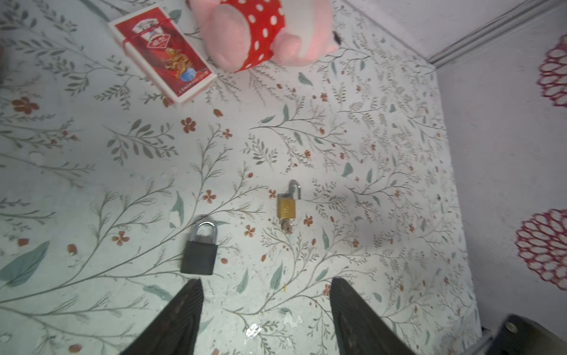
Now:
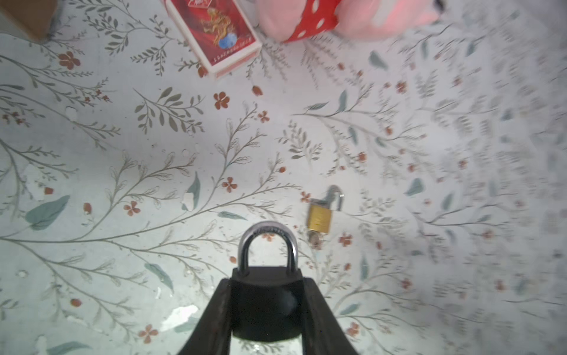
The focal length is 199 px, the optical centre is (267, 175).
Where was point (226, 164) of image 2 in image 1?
[202, 179]
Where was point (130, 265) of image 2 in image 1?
[128, 293]
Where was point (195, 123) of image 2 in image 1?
[168, 148]
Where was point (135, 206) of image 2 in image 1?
[124, 235]
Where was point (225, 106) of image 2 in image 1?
[193, 129]
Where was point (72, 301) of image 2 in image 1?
[70, 348]
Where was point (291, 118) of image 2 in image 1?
[249, 131]
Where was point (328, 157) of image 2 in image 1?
[284, 158]
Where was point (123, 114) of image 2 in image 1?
[95, 150]
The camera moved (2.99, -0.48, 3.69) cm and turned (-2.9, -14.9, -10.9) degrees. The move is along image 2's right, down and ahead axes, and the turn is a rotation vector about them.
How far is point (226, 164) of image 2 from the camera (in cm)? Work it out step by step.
Same point in image 1: (202, 179)
Lens distortion: small
Without the rotation = (202, 179) rotated by (2.9, 14.9, 10.9) degrees = (257, 162)
Parallax in x = 257 - 226 = 31 px
Pixels from centre = 257 - 267 = -10 px
Depth = (focal length * move right - pixels from centre * move ahead) / parallax = (199 * 2.99 - (-10) * 3.69) / 31 = (595.01 - (-36.9)) / 31 = 631.91 / 31 = 20.4 cm
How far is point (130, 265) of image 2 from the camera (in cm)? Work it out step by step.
Same point in image 1: (128, 293)
Lens distortion: small, but non-square pixels can throw off triangulation
Depth ~ 17.3 cm
